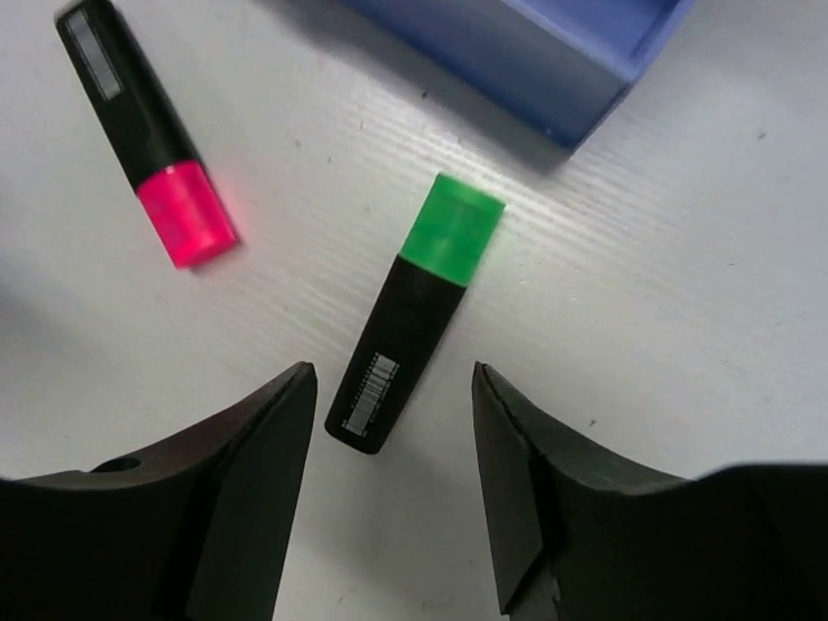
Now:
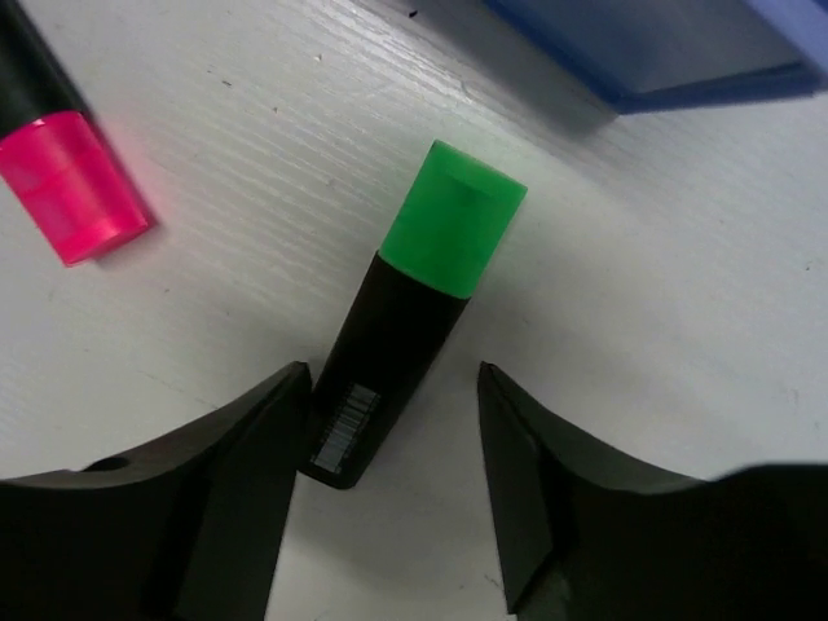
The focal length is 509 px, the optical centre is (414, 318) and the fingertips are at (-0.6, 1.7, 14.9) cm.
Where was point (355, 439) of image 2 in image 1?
[378, 404]
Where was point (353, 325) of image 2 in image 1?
[380, 310]
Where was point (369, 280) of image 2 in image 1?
[392, 274]
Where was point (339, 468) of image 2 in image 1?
[365, 432]
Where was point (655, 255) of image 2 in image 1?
[609, 256]
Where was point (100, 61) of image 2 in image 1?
[214, 133]
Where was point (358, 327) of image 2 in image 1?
[383, 310]
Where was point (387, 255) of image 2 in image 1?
[405, 254]
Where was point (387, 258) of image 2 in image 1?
[405, 256]
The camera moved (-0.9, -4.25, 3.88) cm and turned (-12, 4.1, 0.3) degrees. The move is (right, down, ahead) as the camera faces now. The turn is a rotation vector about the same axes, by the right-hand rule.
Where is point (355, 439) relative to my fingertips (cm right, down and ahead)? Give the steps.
Same point in image 1: (378, 404)
Lens distortion: small
With the camera's turn undone = (378, 404) rotated by (12, -4.1, -0.3) degrees = (342, 297)
Shift in y = 297 - 439 = -142 px
Pixels from centre = 297 - 318 = -21 px
Depth = (focal length * move down - pixels from centre * move ahead) / shift = (509 * (-4.25) - (-21) * 3.88) / (-142) = (-2163.25 - (-81.48)) / (-142) = -2081.77 / (-142) = 14.7 cm
Right of the camera = (x - centre x) * depth / focal length = (355 - 414) * 14.7 / 509 = -1.7 cm
Down from the camera = (y - centre y) * depth / focal length = (439 - 318) * 14.7 / 509 = 3.5 cm
From the fingertips = (right, down, depth) - fingertips = (-1.7, 3.5, 14.7) - (-0.6, 1.7, 14.9) = (-1.1, 1.8, -0.2) cm
Between the fingers? yes
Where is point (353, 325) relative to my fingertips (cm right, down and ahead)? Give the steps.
Same point in image 1: (380, 310)
Lens distortion: small
With the camera's turn undone = (380, 310) rotated by (12, -4.1, -0.3) degrees = (341, 201)
Shift in y = 201 - 325 = -124 px
Pixels from centre = 201 - 318 = -117 px
Depth = (focal length * move down - pixels from centre * move ahead) / shift = (509 * (-4.25) - (-117) * 3.88) / (-124) = (-2163.25 - (-453.96)) / (-124) = -1709.29 / (-124) = 13.8 cm
Right of the camera = (x - centre x) * depth / focal length = (353 - 414) * 13.8 / 509 = -1.7 cm
Down from the camera = (y - centre y) * depth / focal length = (325 - 318) * 13.8 / 509 = 0.2 cm
From the fingertips = (right, down, depth) - fingertips = (-1.7, 0.2, 13.8) - (-0.6, 1.7, 14.9) = (-1.1, -1.5, -1.1) cm
Between the fingers? no
